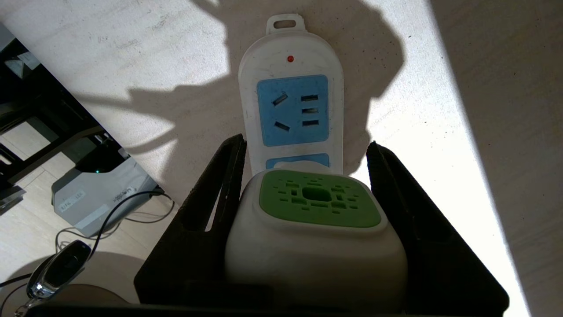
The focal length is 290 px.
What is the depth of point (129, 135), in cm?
18.9
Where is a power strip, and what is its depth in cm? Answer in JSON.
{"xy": [290, 69], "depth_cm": 14.9}
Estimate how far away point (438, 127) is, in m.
0.195
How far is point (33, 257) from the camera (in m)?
1.239
